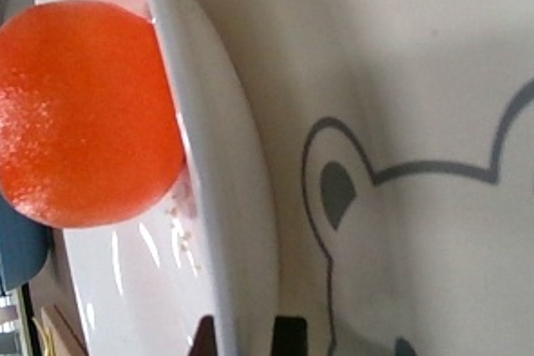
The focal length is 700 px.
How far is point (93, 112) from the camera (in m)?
0.185
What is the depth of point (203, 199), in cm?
13.2
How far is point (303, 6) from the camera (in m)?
0.157
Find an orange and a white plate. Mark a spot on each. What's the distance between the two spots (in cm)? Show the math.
Orange: pixel (84, 125), depth ~ 18.5 cm
White plate: pixel (152, 302), depth ~ 28.2 cm
Difference in the image plane ~ 7.4 cm
Depth difference = 28.2 - 18.5 = 9.7 cm
Straight-line distance = sqrt(difference in the image plane**2 + depth difference**2) = sqrt(7.4**2 + 9.7**2) = 12.2 cm
